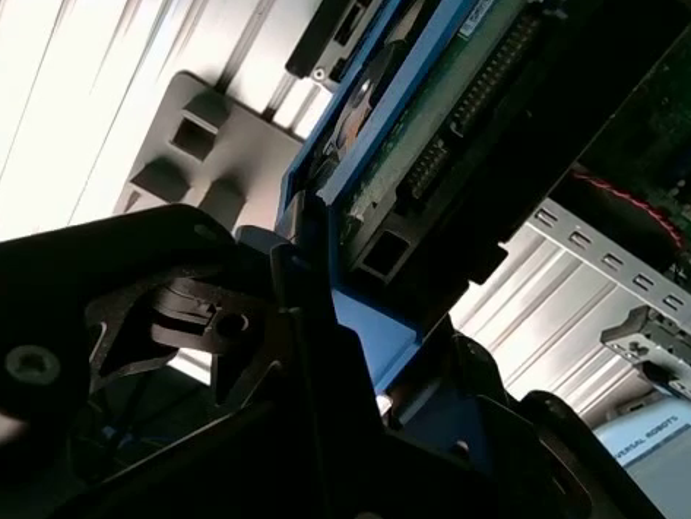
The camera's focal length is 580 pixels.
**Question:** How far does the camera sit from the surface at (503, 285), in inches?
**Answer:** 20.0 in.

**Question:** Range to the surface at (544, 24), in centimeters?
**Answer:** 11.1 cm.

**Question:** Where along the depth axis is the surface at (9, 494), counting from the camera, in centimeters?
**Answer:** 6.2 cm.

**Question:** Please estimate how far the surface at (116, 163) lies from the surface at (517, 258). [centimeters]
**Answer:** 34.0 cm.

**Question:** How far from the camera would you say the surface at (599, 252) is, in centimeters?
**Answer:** 29.7 cm.

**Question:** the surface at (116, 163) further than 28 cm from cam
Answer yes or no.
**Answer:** Yes.

